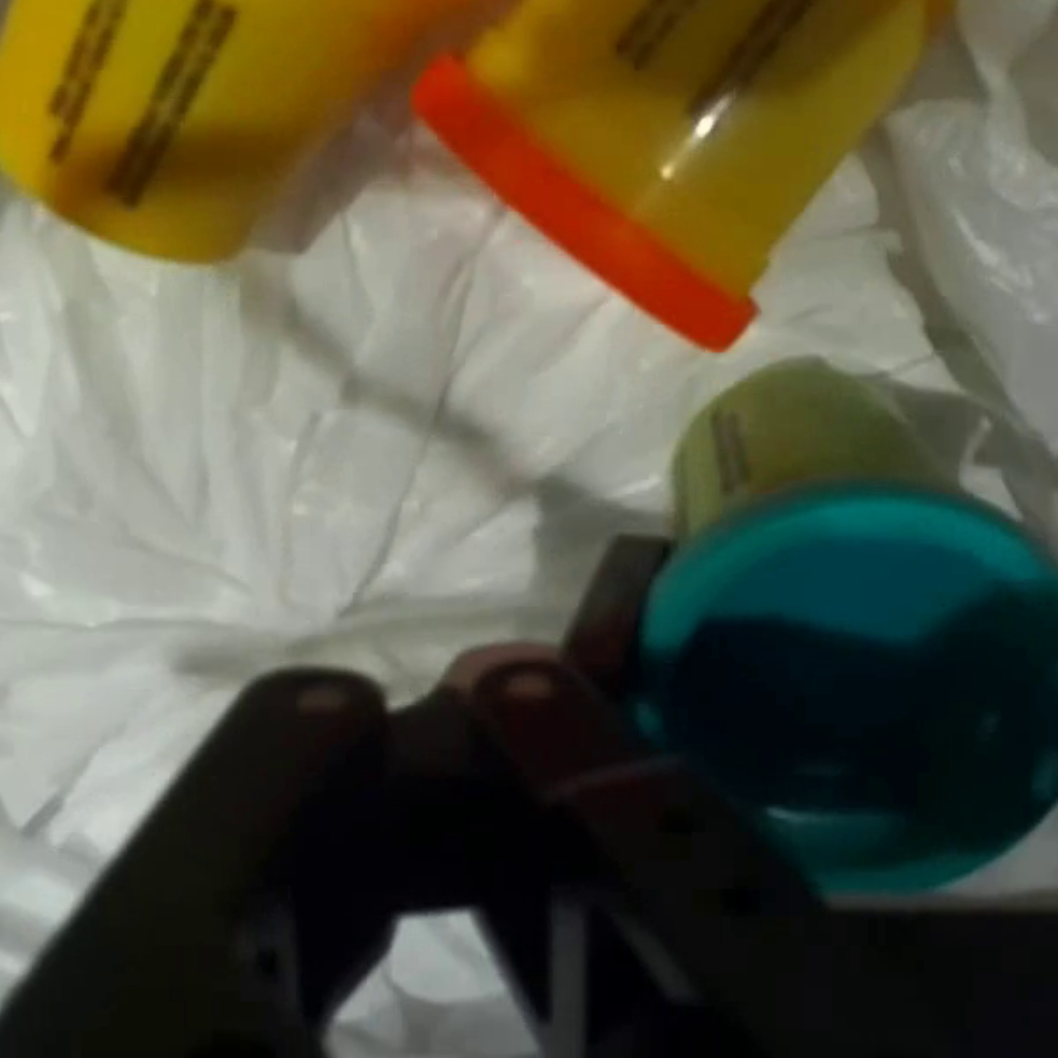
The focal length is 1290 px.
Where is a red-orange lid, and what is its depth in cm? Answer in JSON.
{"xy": [480, 129], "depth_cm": 14.1}
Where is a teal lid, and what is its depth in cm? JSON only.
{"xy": [864, 619], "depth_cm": 13.5}
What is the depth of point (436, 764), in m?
0.118
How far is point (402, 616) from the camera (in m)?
0.215
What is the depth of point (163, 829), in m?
0.101
